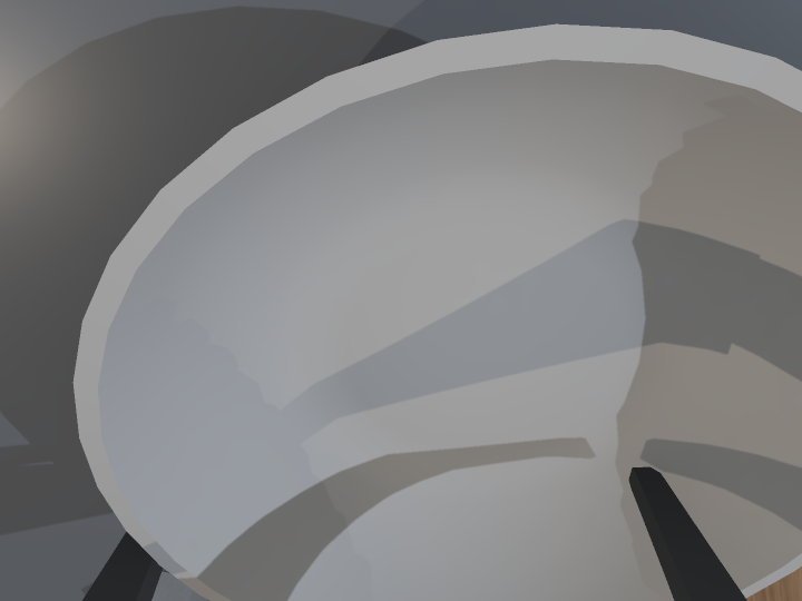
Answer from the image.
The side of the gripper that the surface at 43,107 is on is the left.
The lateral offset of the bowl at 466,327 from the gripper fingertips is 1.0 centimetres to the right.
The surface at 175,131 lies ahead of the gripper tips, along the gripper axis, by 0.9 centimetres.
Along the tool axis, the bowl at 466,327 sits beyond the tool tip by 0.7 centimetres.
